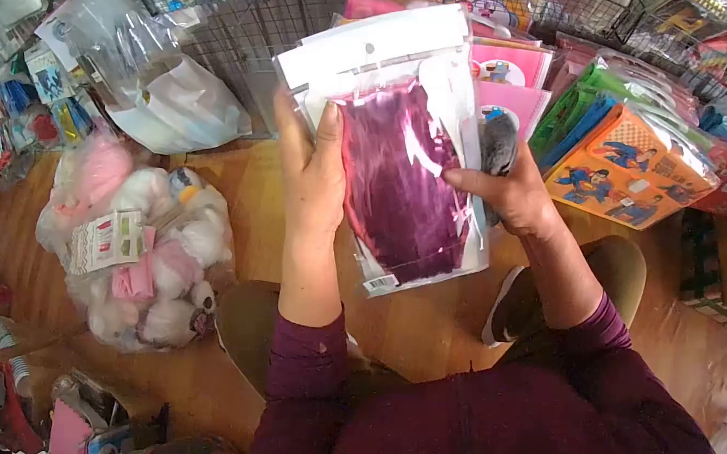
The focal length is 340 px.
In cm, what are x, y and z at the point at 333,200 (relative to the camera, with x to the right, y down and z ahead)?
(-2.4, -2.1, 26.7)

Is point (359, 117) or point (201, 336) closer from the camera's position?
point (359, 117)

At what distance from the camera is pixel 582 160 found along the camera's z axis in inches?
18.49

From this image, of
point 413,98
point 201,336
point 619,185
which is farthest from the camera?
point 201,336

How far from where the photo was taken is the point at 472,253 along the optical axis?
1.113 ft

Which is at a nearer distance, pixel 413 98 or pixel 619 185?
pixel 413 98

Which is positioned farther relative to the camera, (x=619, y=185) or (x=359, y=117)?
(x=619, y=185)

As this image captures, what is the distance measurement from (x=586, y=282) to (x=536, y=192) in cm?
12.0

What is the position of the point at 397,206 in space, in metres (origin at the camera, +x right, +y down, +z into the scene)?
(0.030, -0.018, 0.292)

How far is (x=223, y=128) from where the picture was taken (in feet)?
2.468

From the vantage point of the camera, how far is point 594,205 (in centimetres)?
55.8

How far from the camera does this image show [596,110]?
1.308 ft

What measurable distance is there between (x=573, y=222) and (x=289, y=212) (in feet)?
3.004

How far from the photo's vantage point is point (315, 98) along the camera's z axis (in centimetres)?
24.8

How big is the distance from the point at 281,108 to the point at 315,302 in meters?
0.174

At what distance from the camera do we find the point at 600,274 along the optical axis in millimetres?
440

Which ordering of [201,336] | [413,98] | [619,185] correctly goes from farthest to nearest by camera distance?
[201,336]
[619,185]
[413,98]

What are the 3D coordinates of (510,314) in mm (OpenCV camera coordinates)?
(319, 187, 654)

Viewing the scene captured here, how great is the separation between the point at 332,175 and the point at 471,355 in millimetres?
678

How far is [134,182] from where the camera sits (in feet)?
2.475

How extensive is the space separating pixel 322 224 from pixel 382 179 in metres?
0.063

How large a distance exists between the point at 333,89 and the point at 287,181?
3.23 inches

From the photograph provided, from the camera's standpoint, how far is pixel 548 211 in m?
0.268
